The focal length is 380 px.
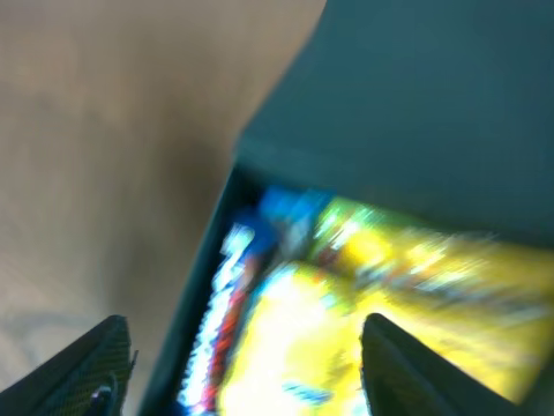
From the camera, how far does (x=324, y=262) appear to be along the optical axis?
258 millimetres

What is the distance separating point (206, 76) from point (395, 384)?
13.48 inches

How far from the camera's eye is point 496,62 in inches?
12.20

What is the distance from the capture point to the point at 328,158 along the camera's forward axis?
0.238 metres

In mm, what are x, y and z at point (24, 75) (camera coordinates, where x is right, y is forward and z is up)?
(-297, 412, 156)

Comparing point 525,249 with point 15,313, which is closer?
point 525,249

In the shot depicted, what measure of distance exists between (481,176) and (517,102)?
0.094 m

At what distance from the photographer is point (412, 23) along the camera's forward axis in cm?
33.5

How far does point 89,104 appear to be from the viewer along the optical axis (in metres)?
0.380

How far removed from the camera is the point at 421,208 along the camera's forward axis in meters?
0.219

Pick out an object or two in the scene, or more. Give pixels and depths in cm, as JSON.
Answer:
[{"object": "container", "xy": [454, 104], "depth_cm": 29.2}, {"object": "yellow packet", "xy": [418, 312], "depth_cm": 21.7}]

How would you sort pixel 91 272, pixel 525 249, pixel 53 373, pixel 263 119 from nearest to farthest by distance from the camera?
pixel 53 373 → pixel 525 249 → pixel 263 119 → pixel 91 272

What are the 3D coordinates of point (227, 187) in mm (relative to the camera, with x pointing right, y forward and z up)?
(-32, 243, 13)

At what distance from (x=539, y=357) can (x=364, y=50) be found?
25.7 cm

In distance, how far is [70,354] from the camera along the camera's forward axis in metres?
0.070

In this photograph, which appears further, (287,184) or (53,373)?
(287,184)

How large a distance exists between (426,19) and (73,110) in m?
0.355

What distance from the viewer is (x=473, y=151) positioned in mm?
254
